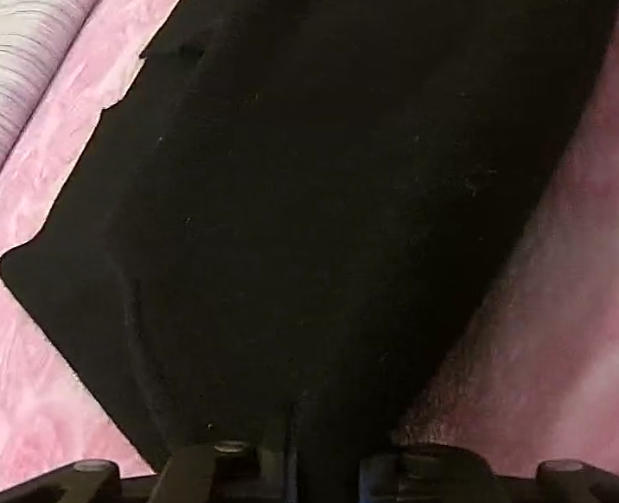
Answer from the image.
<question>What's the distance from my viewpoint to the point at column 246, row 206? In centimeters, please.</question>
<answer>23.0 centimeters</answer>
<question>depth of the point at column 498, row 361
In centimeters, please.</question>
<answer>14.4 centimeters</answer>
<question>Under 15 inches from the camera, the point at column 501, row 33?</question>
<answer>yes</answer>
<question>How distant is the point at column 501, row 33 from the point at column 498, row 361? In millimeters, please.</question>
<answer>86 millimeters</answer>
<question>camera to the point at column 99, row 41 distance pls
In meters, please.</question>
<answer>0.698 meters</answer>
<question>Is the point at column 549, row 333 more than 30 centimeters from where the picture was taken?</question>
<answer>no</answer>
